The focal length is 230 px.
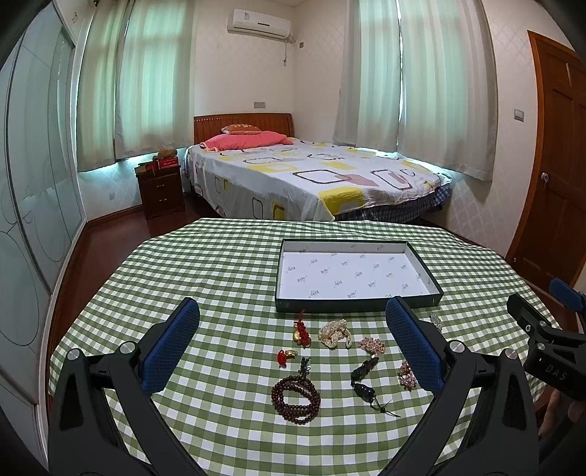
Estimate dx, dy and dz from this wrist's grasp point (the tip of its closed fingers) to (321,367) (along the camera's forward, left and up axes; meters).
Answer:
(0.154, -0.041, -0.155)

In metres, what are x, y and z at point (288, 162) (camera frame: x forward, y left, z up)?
(1.277, 0.030, 0.430)

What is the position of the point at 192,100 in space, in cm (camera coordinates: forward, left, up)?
(190.2, 106.9, 143.0)

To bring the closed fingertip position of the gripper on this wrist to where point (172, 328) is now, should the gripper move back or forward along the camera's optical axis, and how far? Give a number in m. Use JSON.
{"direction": "back", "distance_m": 0.049}

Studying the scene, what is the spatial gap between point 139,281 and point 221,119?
7.894 feet

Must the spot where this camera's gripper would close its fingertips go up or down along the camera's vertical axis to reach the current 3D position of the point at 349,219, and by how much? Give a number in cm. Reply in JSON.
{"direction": "up", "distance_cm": 9.8}

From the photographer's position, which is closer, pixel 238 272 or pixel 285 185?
pixel 238 272

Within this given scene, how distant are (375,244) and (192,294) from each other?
17.48 inches

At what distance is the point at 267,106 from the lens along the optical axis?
2610mm

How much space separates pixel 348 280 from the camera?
18.18 inches

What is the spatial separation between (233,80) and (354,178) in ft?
7.336

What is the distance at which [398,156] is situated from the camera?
5.968ft

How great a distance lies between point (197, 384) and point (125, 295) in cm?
28.5

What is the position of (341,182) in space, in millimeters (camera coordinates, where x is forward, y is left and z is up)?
(911, -202, 222)

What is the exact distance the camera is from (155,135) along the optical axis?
1.870 metres

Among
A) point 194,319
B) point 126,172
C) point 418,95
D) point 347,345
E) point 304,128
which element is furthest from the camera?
point 304,128

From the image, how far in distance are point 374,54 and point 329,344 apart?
2346 mm

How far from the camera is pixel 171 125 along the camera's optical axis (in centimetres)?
192.8

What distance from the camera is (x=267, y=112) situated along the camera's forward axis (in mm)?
2642

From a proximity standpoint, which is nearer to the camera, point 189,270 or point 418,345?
point 418,345

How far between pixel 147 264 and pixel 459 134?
2.002m

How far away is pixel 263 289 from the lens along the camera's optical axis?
438 mm

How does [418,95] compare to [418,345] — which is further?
[418,95]

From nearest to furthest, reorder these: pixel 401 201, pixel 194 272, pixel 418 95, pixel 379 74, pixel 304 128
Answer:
pixel 194 272 < pixel 401 201 < pixel 418 95 < pixel 379 74 < pixel 304 128

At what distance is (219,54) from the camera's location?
6.286 ft

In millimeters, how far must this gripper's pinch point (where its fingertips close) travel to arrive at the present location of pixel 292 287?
318

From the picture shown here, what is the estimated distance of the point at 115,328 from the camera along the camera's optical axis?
0.986 ft
